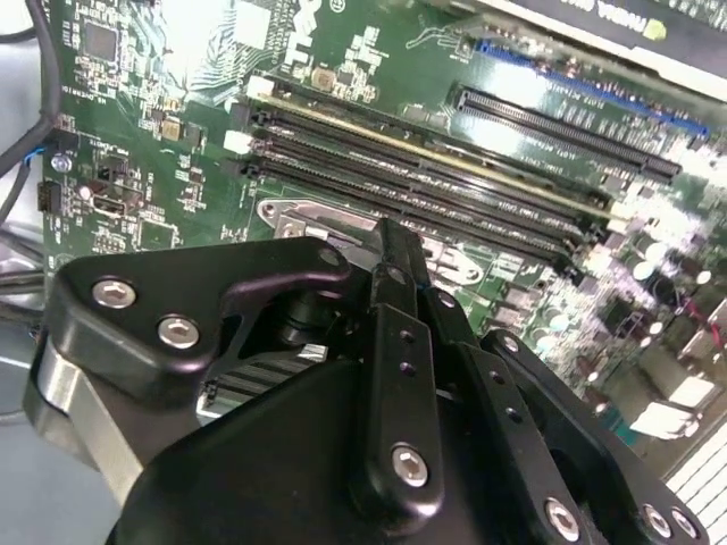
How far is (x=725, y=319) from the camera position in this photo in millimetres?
194

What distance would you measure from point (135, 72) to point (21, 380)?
0.544ft

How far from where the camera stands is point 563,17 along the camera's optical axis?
9.7 centimetres

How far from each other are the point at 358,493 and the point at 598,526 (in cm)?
5.3

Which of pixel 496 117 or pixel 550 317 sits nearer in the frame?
pixel 496 117

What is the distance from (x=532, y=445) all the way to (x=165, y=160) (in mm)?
174

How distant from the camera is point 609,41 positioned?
9.8cm

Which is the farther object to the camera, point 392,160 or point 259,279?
point 392,160

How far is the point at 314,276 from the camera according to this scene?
0.103 metres

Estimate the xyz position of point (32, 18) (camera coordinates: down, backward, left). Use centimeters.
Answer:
(-8.9, -15.8, 11.7)

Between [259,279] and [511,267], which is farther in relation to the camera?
[511,267]

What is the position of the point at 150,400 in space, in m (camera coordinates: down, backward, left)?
(0.020, -0.067, 0.032)

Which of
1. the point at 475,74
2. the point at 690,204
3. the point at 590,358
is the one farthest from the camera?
the point at 590,358

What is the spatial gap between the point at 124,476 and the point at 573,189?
0.596 ft

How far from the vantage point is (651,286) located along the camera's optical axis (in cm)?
20.3

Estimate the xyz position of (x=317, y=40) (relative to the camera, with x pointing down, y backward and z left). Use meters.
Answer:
(-0.084, -0.163, 0.016)

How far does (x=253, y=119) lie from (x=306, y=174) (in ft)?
0.100

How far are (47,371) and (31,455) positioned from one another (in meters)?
0.301

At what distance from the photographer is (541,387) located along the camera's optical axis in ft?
0.347

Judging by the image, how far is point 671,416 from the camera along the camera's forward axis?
0.662 feet

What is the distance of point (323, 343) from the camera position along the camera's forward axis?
0.367 ft

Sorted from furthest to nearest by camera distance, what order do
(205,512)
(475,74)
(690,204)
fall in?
1. (690,204)
2. (475,74)
3. (205,512)

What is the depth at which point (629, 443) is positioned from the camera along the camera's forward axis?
0.234 m
